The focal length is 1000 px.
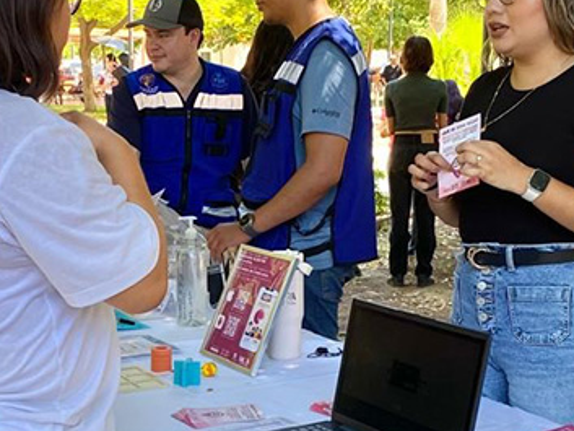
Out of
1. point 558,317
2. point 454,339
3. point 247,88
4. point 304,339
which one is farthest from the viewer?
point 247,88

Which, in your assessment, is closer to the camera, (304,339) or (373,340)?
(373,340)

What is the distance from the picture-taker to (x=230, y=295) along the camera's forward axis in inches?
104

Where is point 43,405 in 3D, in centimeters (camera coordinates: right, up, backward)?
(-36, -28, -145)

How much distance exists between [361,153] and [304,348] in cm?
89

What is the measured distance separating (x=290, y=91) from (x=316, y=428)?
1.48 meters

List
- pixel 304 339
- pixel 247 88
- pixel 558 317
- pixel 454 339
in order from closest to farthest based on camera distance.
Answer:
pixel 454 339 → pixel 558 317 → pixel 304 339 → pixel 247 88

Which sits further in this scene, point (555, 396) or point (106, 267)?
point (555, 396)

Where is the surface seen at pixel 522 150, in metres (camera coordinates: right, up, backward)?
(0.54, 0.15, -2.37)

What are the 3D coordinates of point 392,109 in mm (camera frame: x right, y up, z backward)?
(840, 848, -8056)

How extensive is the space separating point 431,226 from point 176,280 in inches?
202

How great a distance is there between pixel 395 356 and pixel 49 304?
31.1 inches

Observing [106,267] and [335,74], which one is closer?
[106,267]

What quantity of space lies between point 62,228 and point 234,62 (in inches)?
1591

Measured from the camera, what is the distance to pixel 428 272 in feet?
26.2

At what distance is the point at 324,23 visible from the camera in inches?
129

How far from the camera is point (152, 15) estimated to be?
4.09 m

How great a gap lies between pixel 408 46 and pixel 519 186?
5.78 meters

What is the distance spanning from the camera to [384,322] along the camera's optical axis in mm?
2023

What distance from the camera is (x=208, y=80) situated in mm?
4056

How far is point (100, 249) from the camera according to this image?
139cm

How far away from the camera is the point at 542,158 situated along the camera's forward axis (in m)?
2.34

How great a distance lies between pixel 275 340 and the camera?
255 cm
